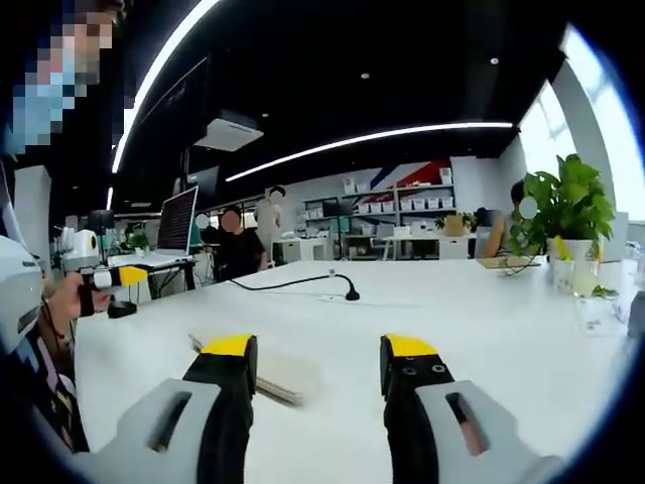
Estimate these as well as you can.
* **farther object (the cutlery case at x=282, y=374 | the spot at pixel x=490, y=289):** spot at pixel x=490, y=289
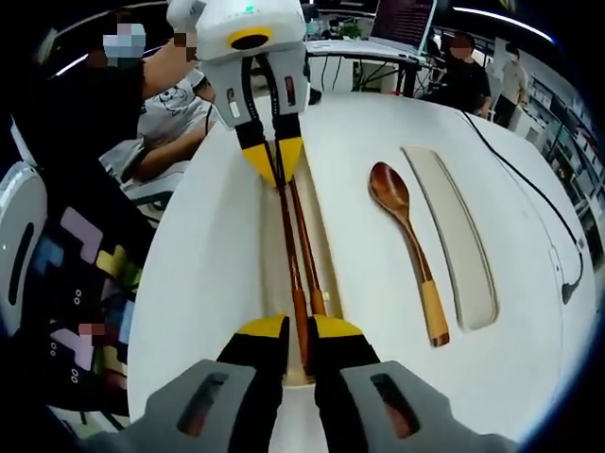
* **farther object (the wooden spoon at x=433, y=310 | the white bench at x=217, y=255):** white bench
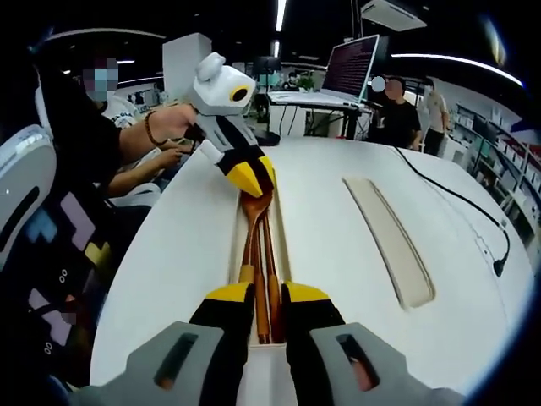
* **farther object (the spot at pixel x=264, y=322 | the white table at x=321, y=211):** white table at x=321, y=211
